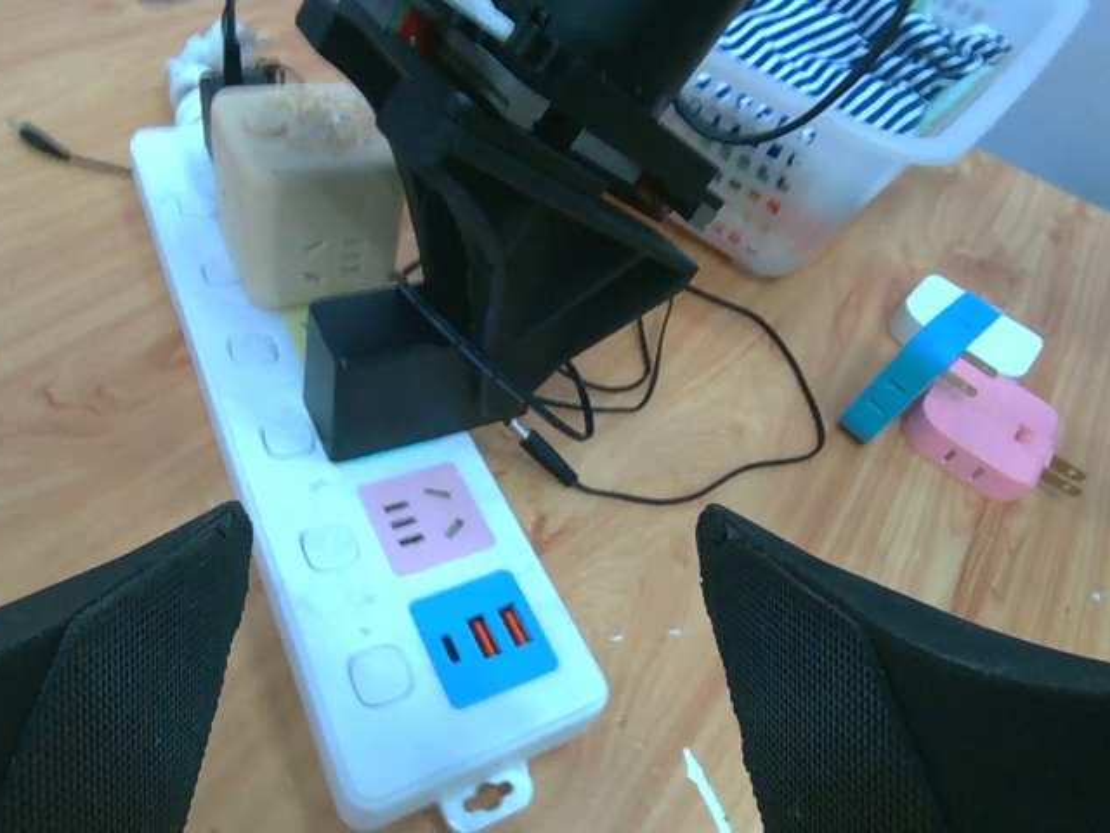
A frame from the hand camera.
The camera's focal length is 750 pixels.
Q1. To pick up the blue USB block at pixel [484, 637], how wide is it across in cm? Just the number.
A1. 3.2

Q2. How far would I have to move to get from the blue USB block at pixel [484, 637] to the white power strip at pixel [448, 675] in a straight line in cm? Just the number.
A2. 1.6

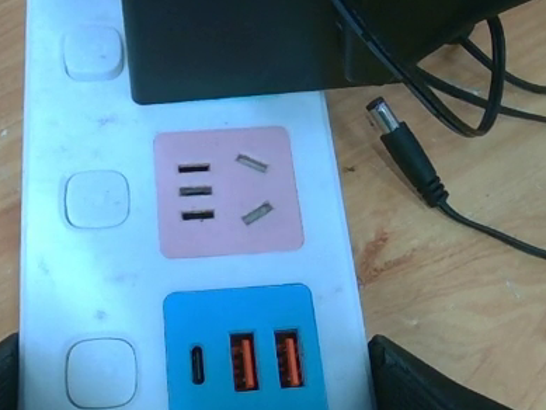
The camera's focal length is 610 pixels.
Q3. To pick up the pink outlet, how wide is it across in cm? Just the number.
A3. 3.3

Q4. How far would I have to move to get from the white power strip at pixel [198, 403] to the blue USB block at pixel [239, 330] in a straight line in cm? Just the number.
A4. 1.8

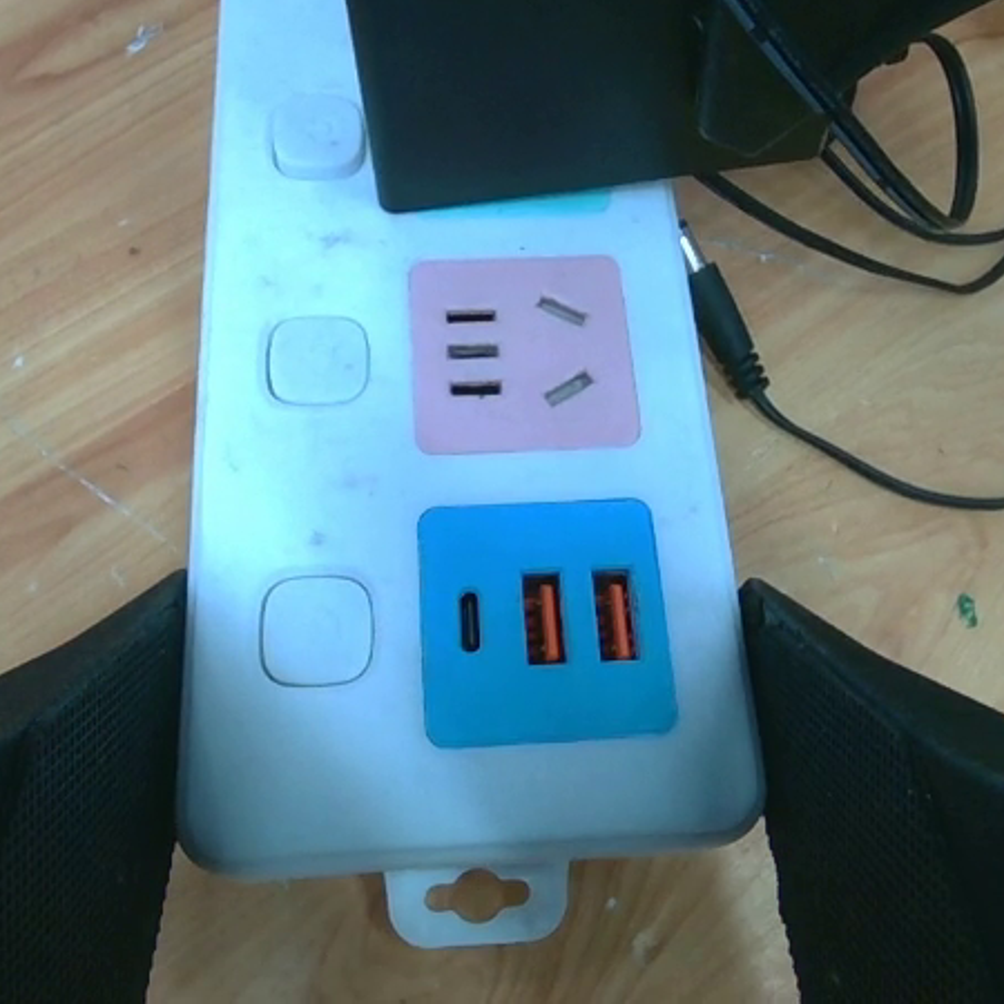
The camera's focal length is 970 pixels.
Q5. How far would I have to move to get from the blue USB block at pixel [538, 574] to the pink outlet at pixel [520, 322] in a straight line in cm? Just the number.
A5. 4.0

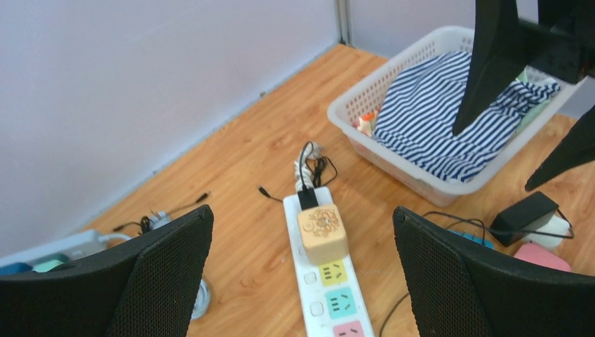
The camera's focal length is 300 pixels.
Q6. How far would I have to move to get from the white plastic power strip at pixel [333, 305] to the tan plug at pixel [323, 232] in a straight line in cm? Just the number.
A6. 9.4

